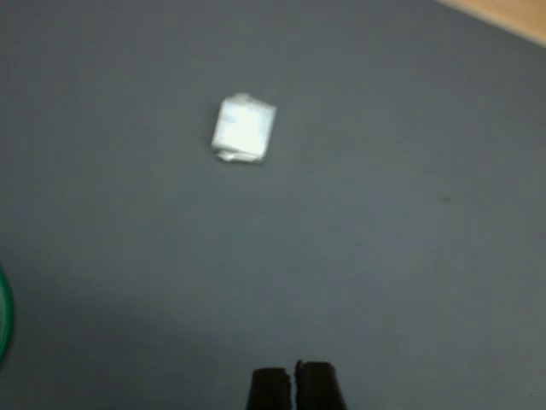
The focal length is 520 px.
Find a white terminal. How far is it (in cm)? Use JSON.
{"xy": [244, 131], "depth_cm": 23.9}
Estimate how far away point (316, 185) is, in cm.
25.0
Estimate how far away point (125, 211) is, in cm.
24.3
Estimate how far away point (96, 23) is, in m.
0.253
